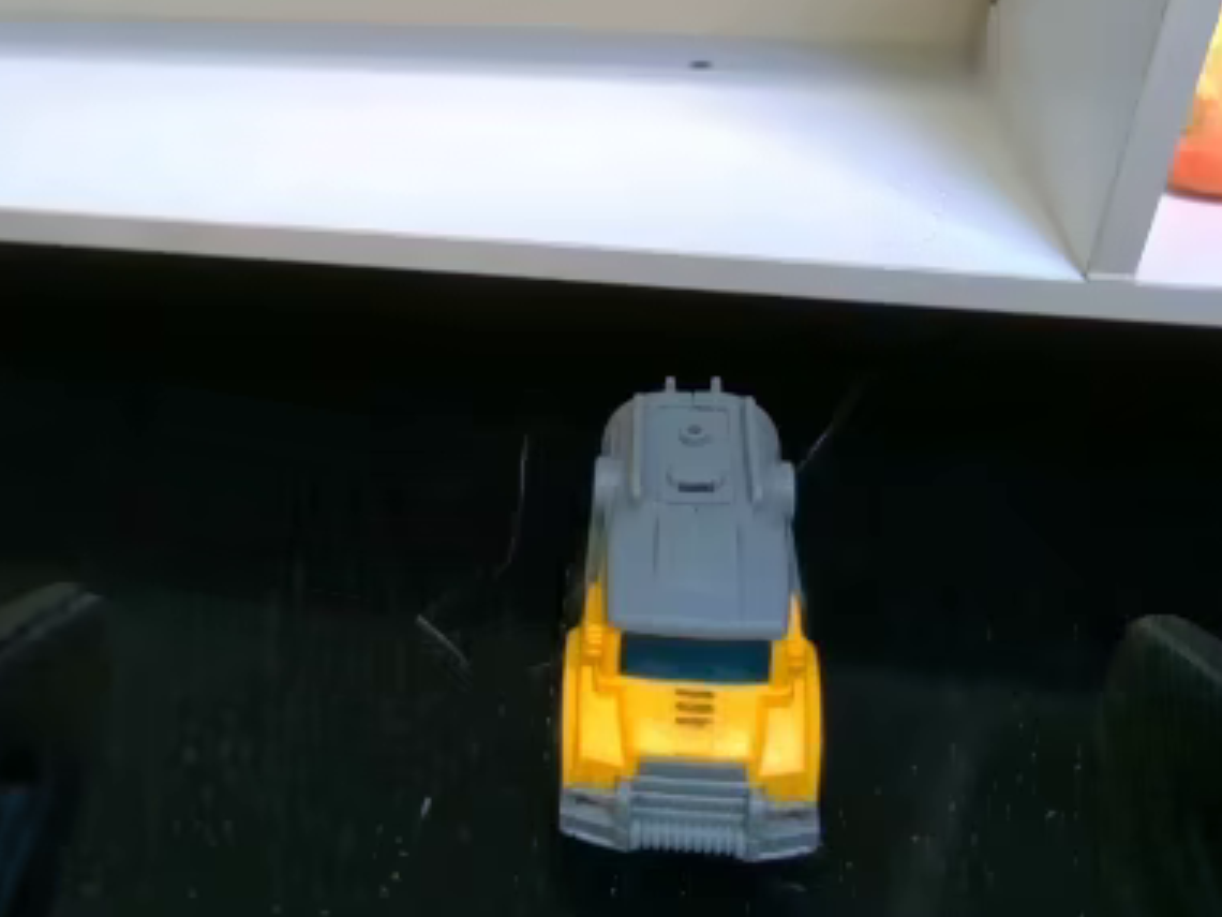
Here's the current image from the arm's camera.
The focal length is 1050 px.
Figure out the length of the toy truck.
Answer:
around 10.8 cm
Is the width of the toy truck above 3 cm? (Y/N)
Answer:
Y
